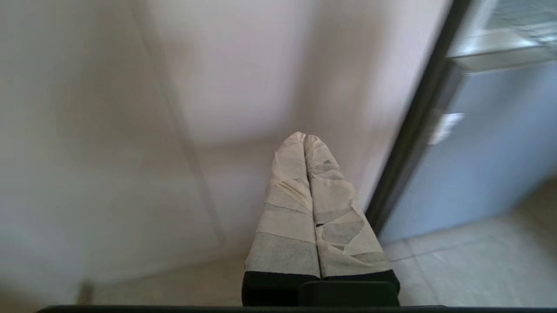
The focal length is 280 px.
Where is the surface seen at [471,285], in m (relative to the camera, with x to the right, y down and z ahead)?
(0.710, 0.468, 1.044)

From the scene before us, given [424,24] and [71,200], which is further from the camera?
[71,200]

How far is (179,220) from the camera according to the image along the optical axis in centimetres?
81.3

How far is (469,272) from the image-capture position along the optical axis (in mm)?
1078

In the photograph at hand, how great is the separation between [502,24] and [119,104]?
0.742 meters

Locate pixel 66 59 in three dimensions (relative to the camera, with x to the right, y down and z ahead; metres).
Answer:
(-0.308, -0.144, 0.425)

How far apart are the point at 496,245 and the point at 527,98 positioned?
776 mm

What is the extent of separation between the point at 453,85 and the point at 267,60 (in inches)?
15.17

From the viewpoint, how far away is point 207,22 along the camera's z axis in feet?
1.425

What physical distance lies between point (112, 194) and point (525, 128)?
102.5 centimetres

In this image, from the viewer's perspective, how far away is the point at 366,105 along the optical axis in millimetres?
654

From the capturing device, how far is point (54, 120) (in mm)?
491

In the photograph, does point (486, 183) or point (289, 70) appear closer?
point (289, 70)

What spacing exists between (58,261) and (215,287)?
1.583 ft

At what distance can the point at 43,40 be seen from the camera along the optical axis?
401 millimetres

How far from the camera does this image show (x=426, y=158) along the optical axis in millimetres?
727

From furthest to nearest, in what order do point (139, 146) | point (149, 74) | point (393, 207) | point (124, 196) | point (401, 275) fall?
1. point (401, 275)
2. point (393, 207)
3. point (124, 196)
4. point (139, 146)
5. point (149, 74)

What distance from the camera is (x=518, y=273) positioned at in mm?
1076

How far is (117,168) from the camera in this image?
0.608 metres

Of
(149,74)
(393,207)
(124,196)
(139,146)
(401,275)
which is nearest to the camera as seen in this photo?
(149,74)

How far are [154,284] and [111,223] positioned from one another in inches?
15.96

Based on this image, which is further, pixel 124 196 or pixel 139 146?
pixel 124 196

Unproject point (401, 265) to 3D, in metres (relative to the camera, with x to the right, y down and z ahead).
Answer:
(0.477, 0.412, 1.098)
